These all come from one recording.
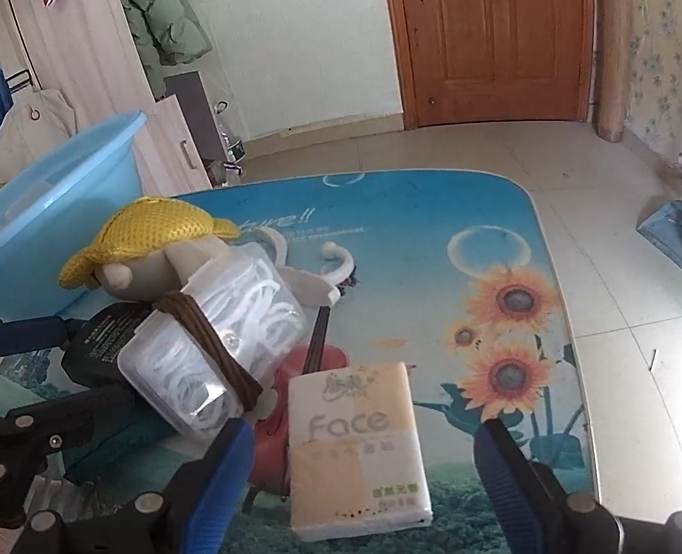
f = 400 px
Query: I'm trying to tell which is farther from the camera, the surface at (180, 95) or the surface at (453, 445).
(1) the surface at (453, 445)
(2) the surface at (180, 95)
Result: 2
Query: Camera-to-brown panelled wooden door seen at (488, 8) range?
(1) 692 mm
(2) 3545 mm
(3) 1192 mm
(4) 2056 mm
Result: 3
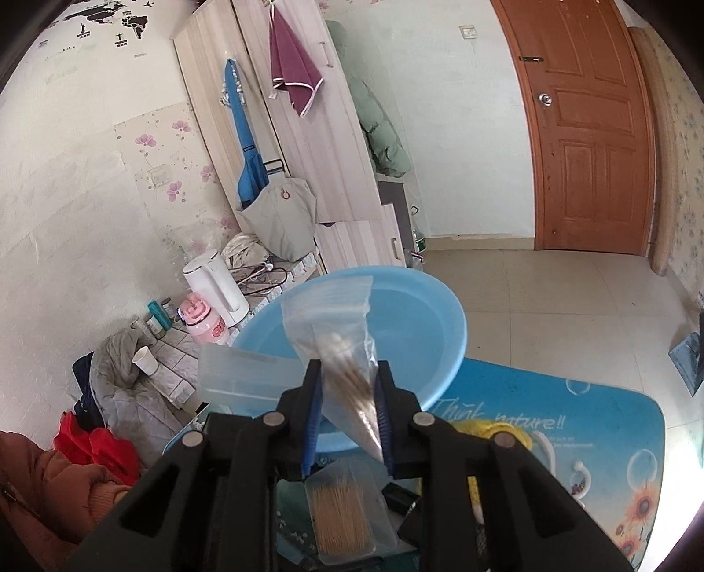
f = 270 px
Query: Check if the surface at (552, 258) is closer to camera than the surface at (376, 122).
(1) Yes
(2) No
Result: 2
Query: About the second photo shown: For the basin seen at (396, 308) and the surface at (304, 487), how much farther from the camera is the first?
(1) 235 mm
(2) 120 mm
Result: 2
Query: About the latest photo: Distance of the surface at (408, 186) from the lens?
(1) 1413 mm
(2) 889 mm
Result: 1
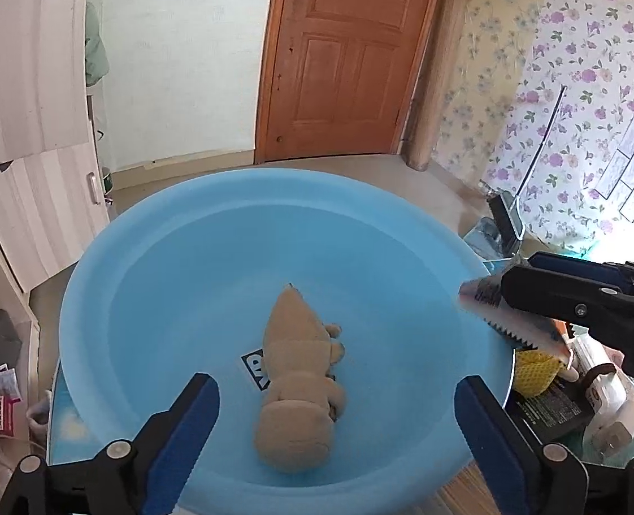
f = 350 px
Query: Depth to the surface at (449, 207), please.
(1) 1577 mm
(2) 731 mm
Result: 1
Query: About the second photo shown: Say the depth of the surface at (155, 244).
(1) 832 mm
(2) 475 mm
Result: 1
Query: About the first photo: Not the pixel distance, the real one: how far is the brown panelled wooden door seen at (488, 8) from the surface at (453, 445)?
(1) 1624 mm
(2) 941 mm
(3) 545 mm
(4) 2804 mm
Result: 1
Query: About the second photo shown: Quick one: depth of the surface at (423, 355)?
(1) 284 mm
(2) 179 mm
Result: 1
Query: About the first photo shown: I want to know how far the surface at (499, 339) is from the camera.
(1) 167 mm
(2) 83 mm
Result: 1
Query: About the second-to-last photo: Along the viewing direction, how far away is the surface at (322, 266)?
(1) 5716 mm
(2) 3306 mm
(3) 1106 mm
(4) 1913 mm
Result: 3
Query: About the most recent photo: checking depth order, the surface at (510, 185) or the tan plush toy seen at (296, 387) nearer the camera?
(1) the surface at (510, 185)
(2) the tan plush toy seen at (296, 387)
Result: 2
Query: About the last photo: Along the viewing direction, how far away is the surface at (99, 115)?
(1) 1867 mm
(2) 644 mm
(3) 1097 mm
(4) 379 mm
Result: 3
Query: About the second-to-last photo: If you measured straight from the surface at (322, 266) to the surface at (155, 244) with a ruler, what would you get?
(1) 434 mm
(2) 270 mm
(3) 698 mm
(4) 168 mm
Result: 3
